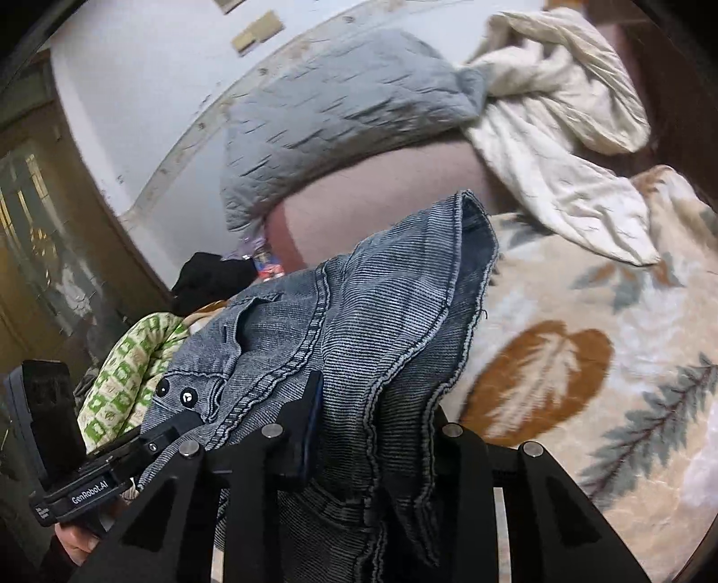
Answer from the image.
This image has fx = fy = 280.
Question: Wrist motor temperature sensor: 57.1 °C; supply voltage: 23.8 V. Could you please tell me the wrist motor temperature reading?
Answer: The wrist motor temperature reading is 57.1 °C.

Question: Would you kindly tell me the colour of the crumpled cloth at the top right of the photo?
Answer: The crumpled cloth is cream-white.

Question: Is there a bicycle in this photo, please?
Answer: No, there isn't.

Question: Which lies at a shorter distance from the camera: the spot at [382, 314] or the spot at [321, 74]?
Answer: The spot at [382, 314] is nearer the lens.

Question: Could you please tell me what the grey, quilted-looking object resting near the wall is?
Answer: A pillow

